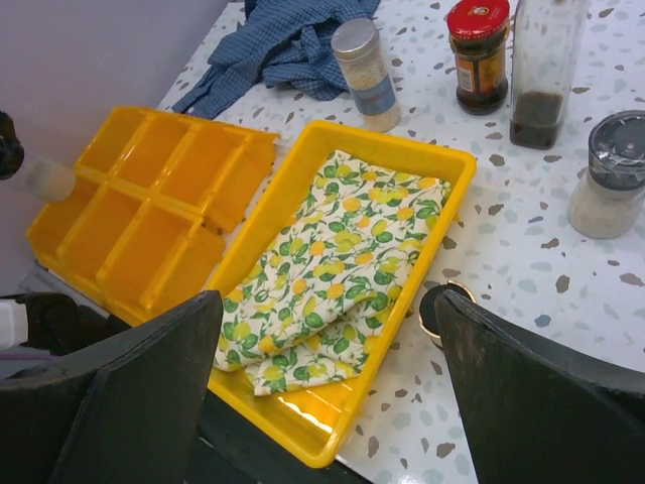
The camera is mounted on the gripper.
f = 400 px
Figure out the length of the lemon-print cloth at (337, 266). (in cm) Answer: around 32.7 cm
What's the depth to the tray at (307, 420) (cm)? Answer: around 44.9 cm
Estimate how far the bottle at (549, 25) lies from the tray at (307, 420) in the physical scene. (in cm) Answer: around 46.1 cm
